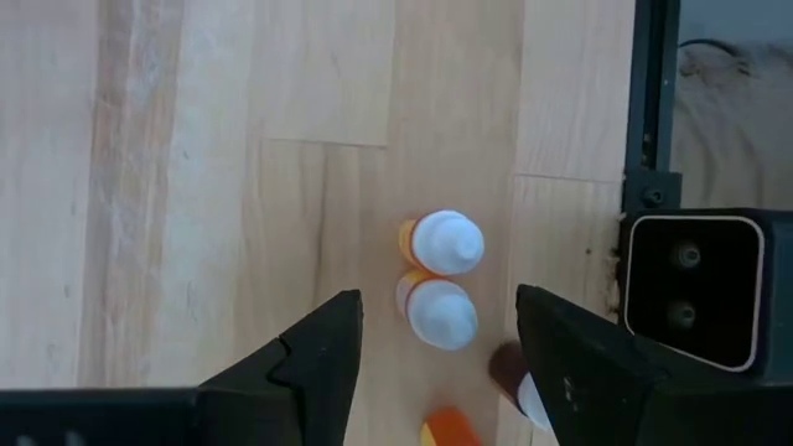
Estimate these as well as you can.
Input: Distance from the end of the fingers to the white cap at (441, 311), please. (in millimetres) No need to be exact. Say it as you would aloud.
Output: Nine millimetres
